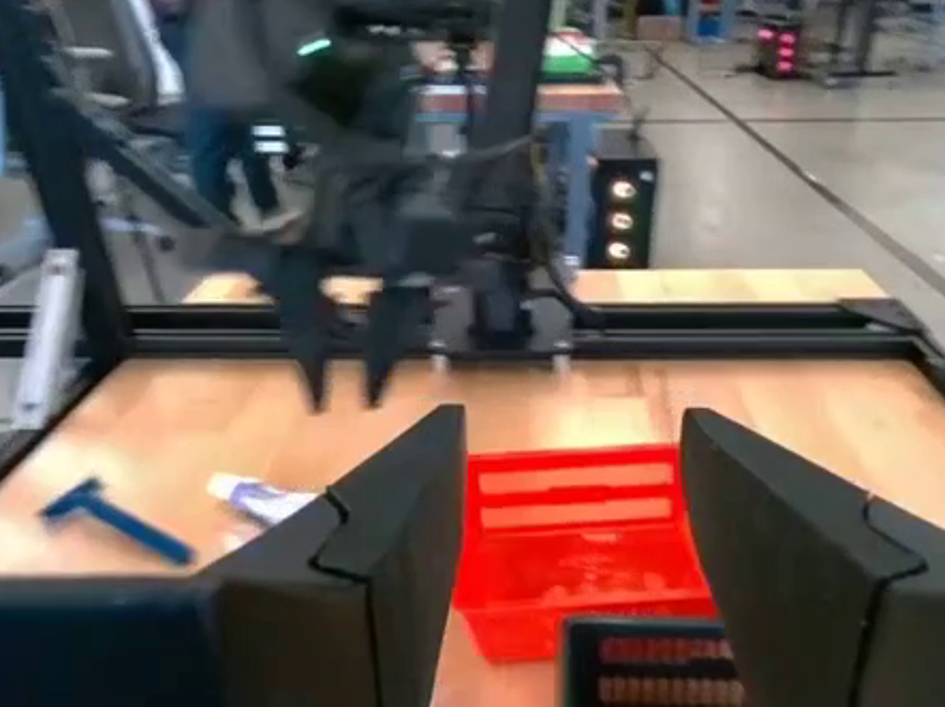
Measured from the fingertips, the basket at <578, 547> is 336 millimeters away.
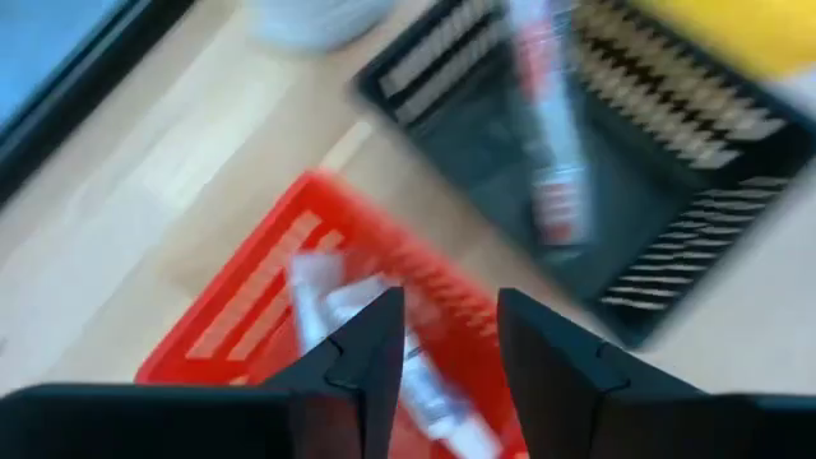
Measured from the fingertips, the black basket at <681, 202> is 153 millimeters away.
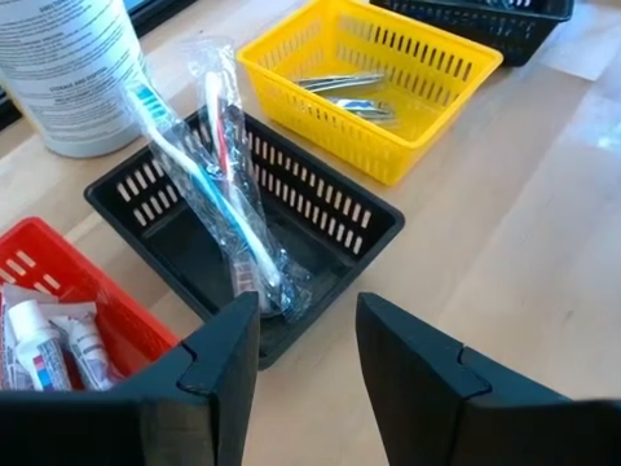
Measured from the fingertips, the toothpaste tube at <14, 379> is 188 millimeters away.
